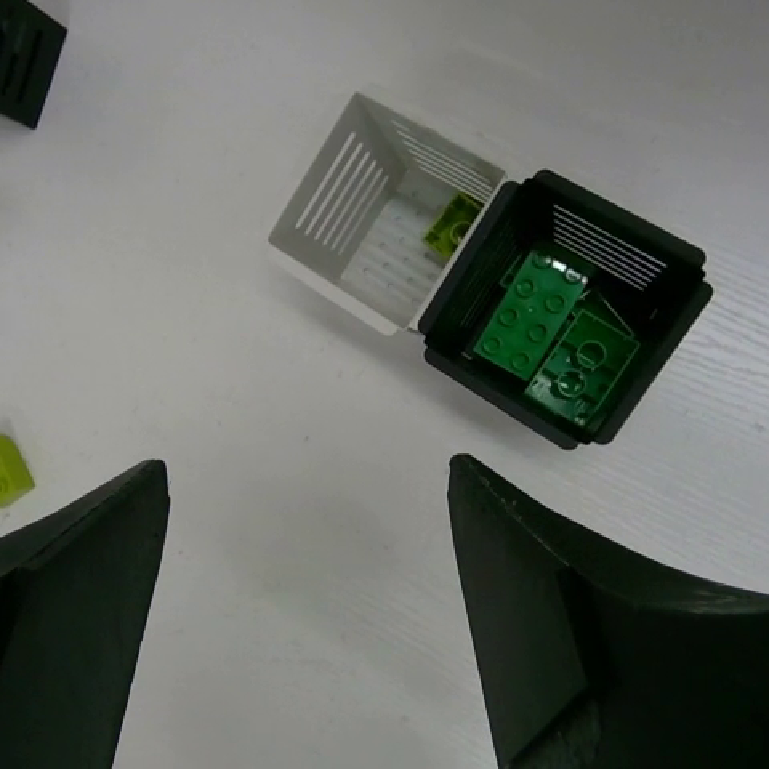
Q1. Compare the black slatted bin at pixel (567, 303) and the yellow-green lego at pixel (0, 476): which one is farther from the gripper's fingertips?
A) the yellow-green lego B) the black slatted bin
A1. A

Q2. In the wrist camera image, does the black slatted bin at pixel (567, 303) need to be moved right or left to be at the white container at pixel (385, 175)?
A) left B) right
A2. A

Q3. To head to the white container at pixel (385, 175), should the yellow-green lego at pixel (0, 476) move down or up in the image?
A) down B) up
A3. B

